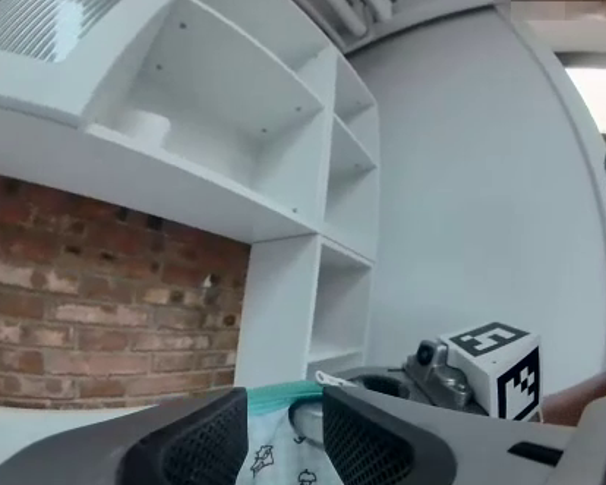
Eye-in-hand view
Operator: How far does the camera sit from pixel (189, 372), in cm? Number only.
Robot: 49
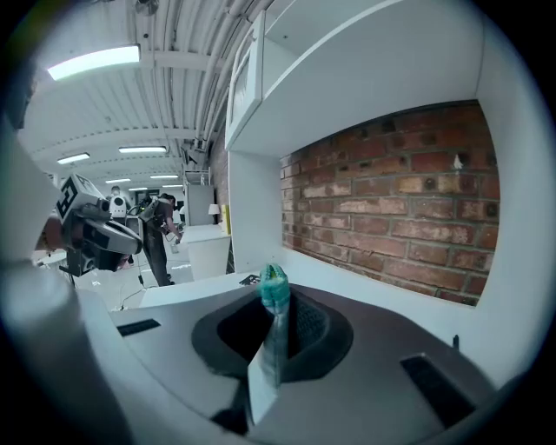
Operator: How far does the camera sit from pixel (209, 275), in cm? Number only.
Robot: 123
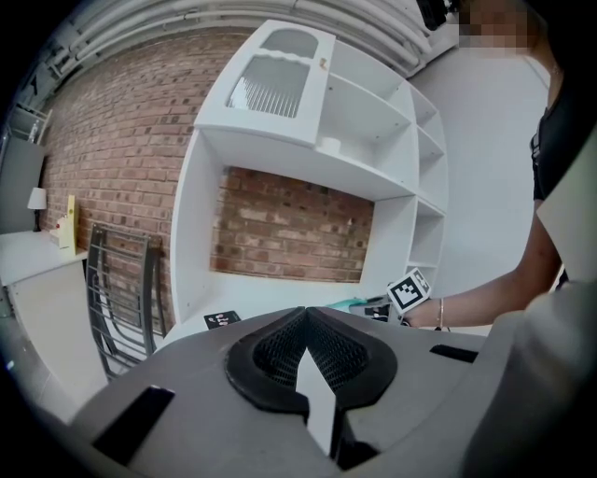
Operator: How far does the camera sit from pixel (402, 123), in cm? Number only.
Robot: 42
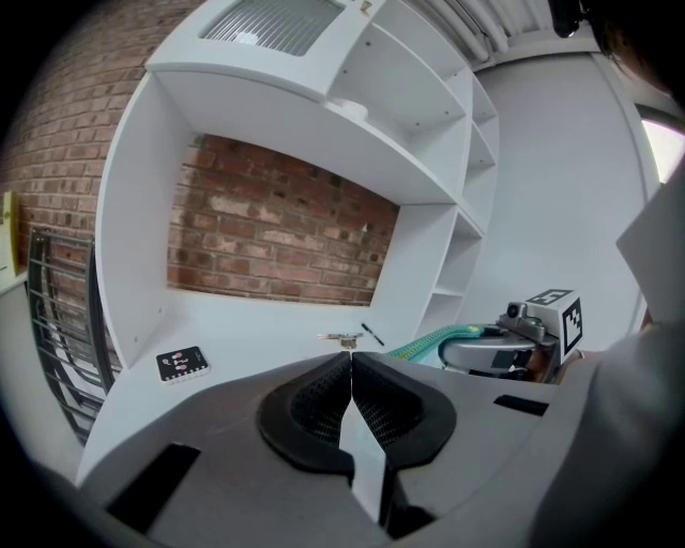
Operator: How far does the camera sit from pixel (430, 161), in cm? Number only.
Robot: 44
